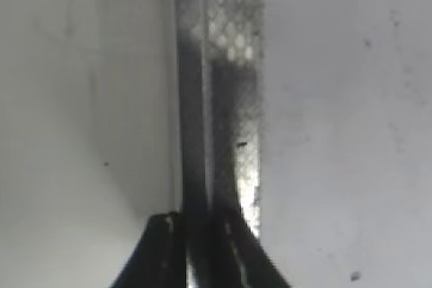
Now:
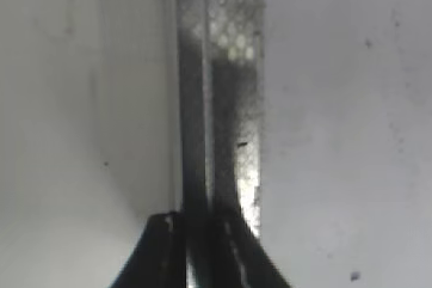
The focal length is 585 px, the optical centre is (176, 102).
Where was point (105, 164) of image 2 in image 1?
[104, 164]
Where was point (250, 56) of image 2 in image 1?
[249, 56]
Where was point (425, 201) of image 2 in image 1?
[426, 201]
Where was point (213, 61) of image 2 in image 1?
[212, 61]
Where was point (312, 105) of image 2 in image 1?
[311, 105]
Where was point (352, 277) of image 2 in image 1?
[352, 278]
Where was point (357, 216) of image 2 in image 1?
[357, 217]
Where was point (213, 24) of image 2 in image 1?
[212, 24]
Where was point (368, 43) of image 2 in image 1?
[367, 43]
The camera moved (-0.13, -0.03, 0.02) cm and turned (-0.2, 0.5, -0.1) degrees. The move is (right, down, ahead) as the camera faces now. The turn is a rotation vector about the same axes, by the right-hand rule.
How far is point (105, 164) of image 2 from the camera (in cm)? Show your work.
Same point in image 1: (104, 164)
Lens distortion: small
With the camera's turn undone = (104, 164) rotated by (0.2, -0.5, 0.1) degrees = (99, 162)
Parallax in x = 99 - 105 = -6 px, too small to triangulate
Depth ~ 11.8 cm
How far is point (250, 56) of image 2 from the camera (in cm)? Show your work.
Same point in image 1: (249, 56)
Lens distortion: small
With the camera's turn undone = (249, 56) rotated by (0.2, -0.5, 0.1) degrees = (244, 54)
Parallax in x = 244 - 250 = -6 px, too small to triangulate
Depth ~ 11.3 cm
